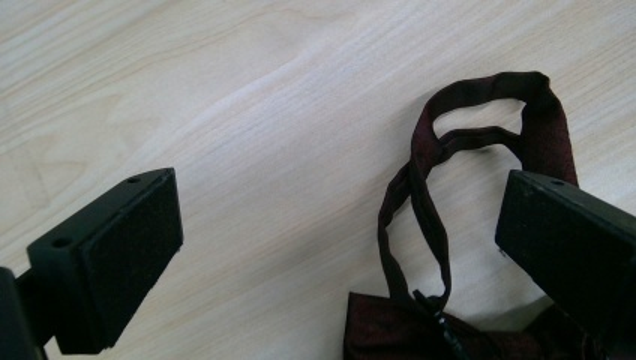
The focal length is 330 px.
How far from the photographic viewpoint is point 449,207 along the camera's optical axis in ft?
0.453

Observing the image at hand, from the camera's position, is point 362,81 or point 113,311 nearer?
point 113,311

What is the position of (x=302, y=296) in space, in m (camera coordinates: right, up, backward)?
(-0.007, -0.049, -0.139)

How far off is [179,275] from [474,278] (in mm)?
127

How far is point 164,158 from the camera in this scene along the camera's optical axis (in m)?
0.152

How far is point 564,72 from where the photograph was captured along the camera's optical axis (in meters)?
0.141

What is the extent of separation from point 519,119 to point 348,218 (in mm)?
86

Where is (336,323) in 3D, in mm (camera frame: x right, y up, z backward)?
(8, -60, -136)

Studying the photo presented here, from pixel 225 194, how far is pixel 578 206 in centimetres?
12.5

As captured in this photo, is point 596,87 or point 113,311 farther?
point 596,87

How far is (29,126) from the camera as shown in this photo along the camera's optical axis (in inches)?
6.29

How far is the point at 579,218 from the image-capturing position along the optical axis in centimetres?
6.8

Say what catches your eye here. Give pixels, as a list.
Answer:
- dark maroon fabric bow tie [428, 213]

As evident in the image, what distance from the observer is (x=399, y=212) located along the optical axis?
5.49 inches

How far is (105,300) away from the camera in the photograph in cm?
6.2

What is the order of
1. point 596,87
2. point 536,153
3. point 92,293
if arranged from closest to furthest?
point 92,293, point 536,153, point 596,87

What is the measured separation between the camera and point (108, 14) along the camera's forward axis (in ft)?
0.536

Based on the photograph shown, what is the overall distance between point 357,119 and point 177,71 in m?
0.090
